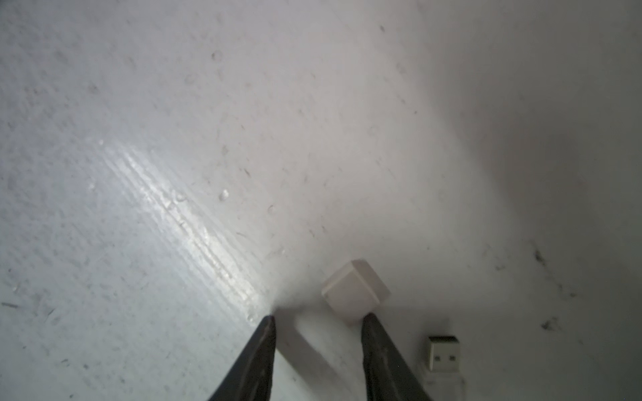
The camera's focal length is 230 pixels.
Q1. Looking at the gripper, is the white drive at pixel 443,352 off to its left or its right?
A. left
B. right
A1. B. right

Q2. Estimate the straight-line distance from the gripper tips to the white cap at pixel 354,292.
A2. 2.1 centimetres

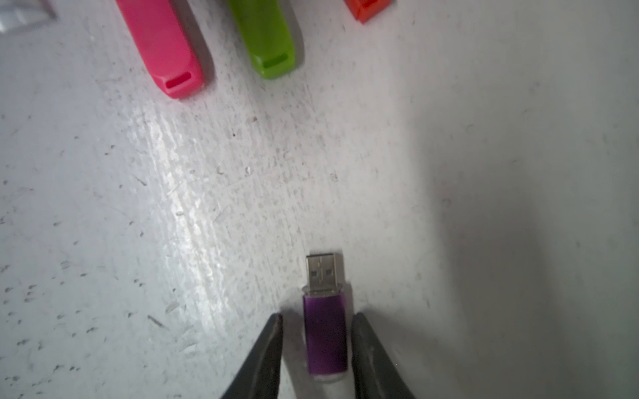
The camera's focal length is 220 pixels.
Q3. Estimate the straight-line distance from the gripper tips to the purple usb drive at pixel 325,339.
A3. 0.6 centimetres

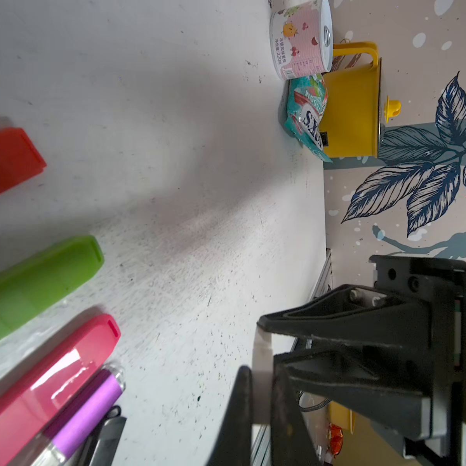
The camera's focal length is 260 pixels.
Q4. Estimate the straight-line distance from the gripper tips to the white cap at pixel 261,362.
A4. 0.6 centimetres

